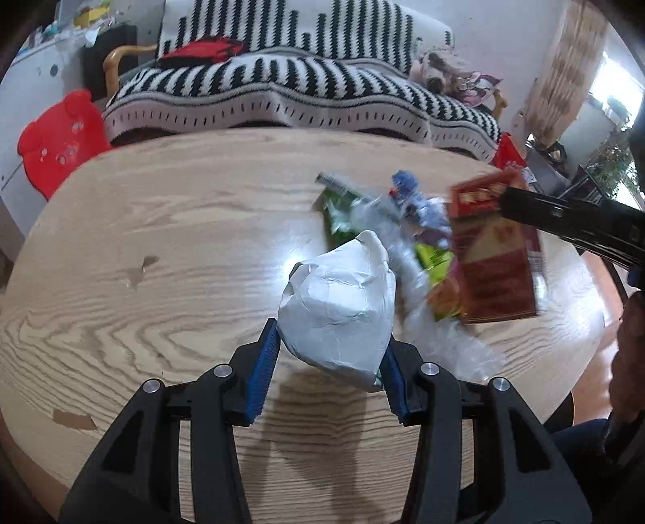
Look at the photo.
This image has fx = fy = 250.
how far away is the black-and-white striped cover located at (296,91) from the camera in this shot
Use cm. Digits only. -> 62.8
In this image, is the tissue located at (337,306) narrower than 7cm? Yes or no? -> Yes
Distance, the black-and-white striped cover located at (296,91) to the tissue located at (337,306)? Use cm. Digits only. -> 76.0
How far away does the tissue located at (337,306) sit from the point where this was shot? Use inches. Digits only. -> 3.9
